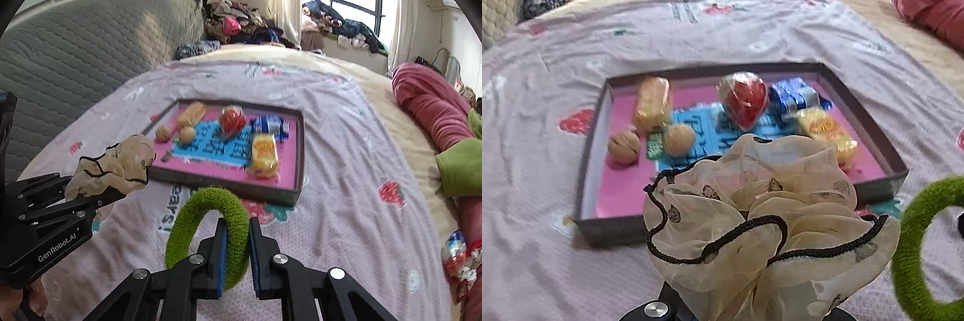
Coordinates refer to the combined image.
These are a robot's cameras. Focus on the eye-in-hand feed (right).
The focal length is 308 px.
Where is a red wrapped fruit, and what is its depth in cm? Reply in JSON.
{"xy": [743, 101], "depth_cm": 31.8}
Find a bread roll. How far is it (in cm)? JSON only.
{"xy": [652, 103], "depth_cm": 33.3}
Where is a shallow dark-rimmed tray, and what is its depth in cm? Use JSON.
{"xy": [875, 133], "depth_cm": 31.7}
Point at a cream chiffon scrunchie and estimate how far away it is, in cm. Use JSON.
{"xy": [766, 228], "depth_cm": 8.5}
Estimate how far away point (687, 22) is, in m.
0.58
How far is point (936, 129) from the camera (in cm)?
36.2
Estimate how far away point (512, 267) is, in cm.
20.0
